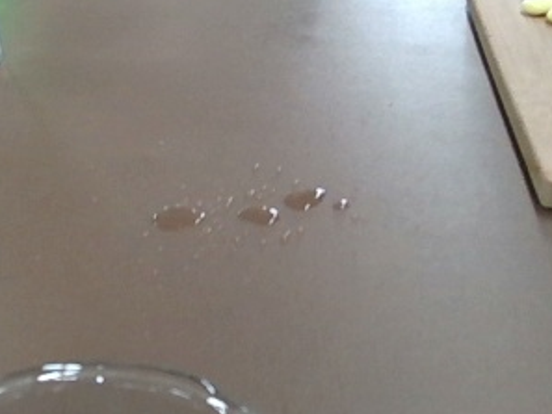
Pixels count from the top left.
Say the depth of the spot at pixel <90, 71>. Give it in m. 0.593 m.
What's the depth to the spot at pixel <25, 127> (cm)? 51.3 cm.
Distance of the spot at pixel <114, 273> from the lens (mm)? 371 mm.
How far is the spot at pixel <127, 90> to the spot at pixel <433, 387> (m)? 0.350 m.
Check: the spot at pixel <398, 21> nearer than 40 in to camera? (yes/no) Yes.
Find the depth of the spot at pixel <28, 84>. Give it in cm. 57.7 cm.
